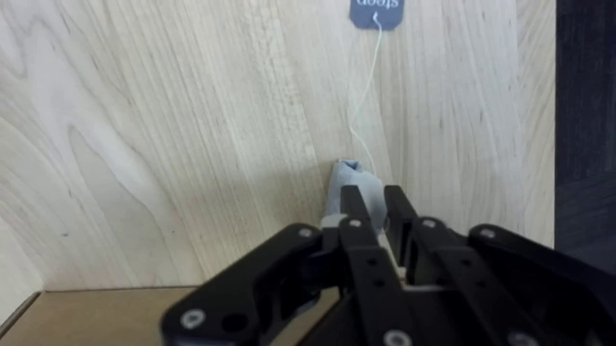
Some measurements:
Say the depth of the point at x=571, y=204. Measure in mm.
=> About 1396 mm from the camera.
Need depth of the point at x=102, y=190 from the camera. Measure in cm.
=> Maybe 18.9 cm.
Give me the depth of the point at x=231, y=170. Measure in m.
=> Roughly 0.197 m from the viewpoint.
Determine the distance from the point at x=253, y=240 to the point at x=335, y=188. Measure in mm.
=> I get 60 mm.
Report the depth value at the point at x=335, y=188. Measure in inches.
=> Estimated at 7.8 in.
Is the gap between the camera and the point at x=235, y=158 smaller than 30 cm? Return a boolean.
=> True
